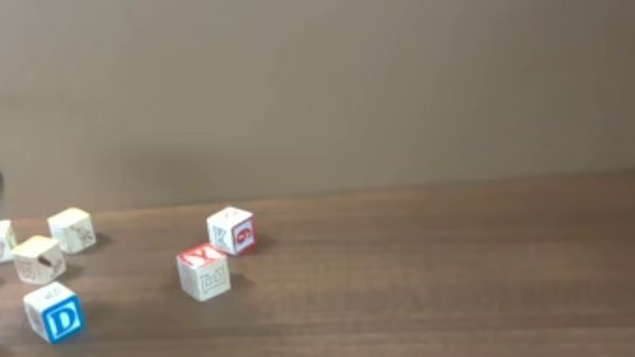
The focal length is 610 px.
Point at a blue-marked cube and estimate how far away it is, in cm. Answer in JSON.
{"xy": [55, 303], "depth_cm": 43.7}
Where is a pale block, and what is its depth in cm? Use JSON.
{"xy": [204, 270], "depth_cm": 46.4}
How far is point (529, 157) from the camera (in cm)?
60.7
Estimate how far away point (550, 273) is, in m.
0.449
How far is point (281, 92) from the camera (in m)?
0.589
